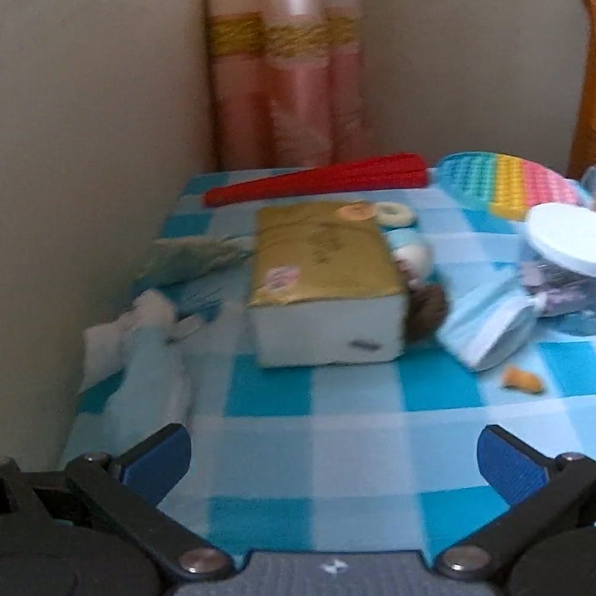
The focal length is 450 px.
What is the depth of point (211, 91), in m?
0.646
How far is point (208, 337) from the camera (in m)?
0.328
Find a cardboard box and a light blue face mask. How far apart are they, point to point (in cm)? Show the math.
Cardboard box: pixel (331, 297), depth ≈ 26.8 cm
Light blue face mask: pixel (490, 322), depth ≈ 29.7 cm
Gap in the image plane ≈ 11.1 cm
Depth gap = 29.7 − 26.8 = 2.9 cm
Total distance = √(gap in the image plane² + depth gap²) = √(11.1² + 2.9²) = 11.5 cm
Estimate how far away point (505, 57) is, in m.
1.045
